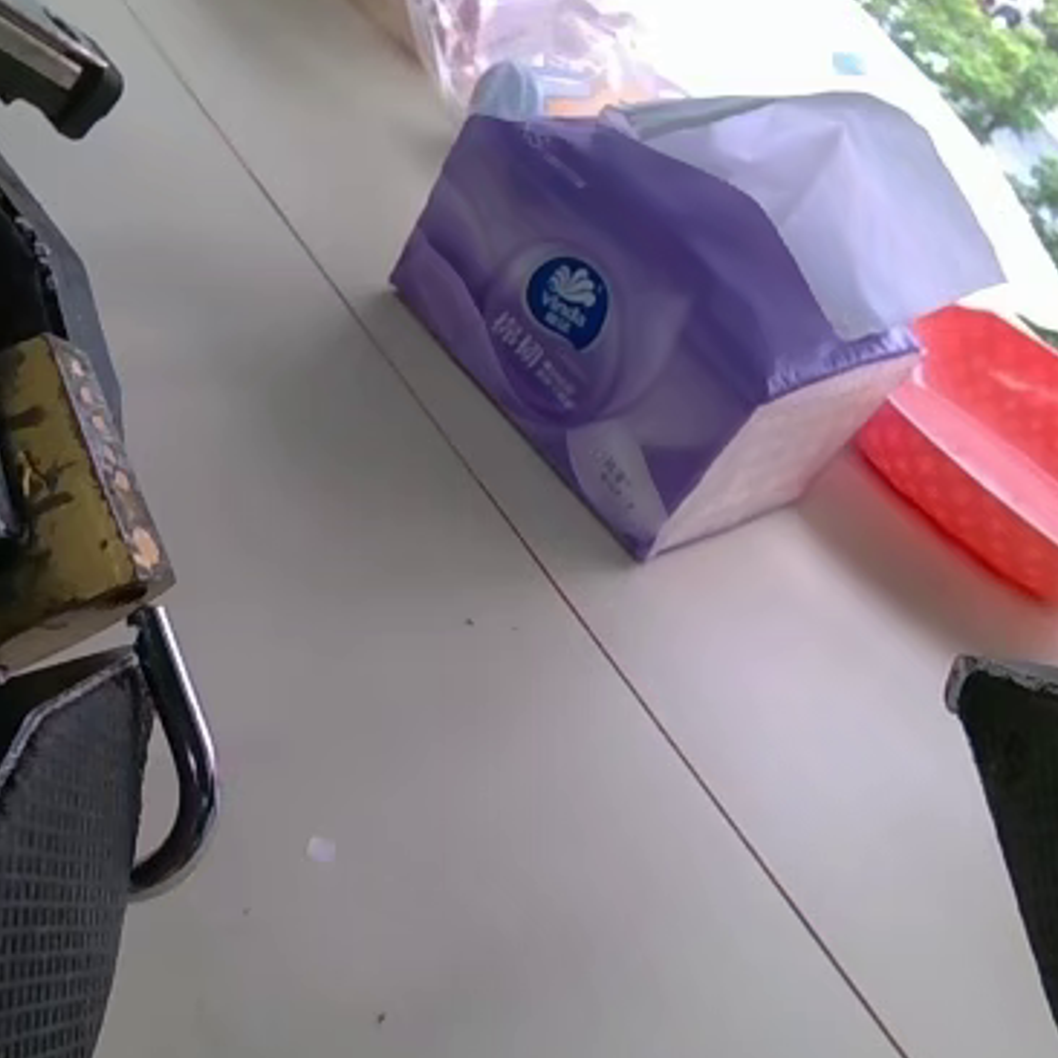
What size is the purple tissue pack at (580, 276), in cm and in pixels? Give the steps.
Actual size ~ 15.6 cm
Endpoints: (448, 161), (811, 479)
Size in the image = sqrt((811 - 448)**2 + (479 - 161)**2) = 483 px
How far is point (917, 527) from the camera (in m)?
0.422
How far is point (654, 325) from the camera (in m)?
0.314
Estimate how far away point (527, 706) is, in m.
0.282
